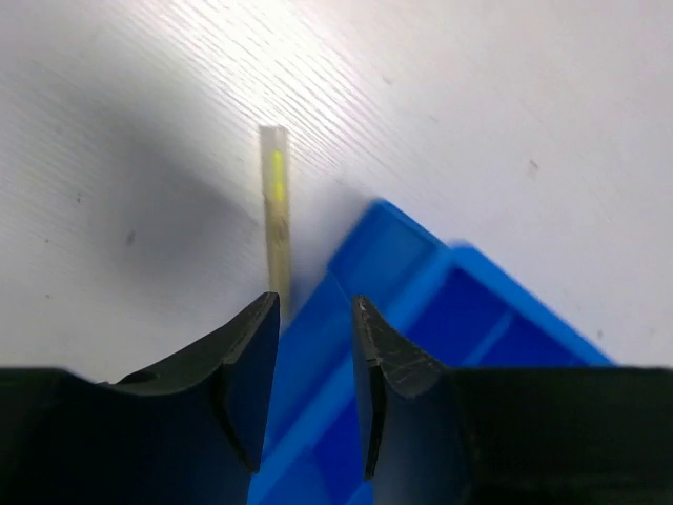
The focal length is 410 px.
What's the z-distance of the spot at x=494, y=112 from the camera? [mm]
~248 mm.
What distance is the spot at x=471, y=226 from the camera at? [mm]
~278 mm.
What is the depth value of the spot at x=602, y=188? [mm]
~300 mm.
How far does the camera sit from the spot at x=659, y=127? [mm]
~292 mm.
